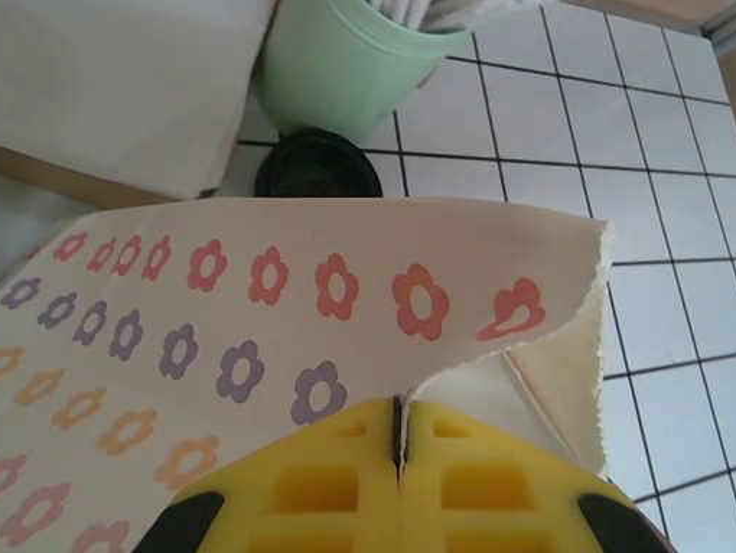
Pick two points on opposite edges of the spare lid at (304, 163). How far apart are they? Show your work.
Actual size ≈ 7.9 cm
Edge pixels: (261, 163), (370, 163)
Size in the image = 370 - 261 = 109 px
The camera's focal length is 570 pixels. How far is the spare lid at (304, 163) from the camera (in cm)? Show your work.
Distance = focal length × actual size / size in the image = 570 × 7.9 / 109 = 41.3 cm
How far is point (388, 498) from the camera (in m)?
0.06
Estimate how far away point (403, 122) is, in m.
0.48
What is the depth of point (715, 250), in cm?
61.7
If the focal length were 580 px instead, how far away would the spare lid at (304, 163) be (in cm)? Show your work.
Distance = focal length × actual size / size in the image = 580 × 7.9 / 109 = 42.0 cm
